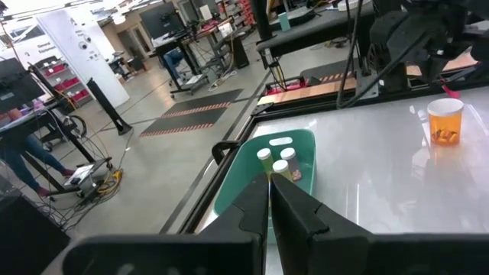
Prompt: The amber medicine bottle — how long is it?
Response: 0.076 m

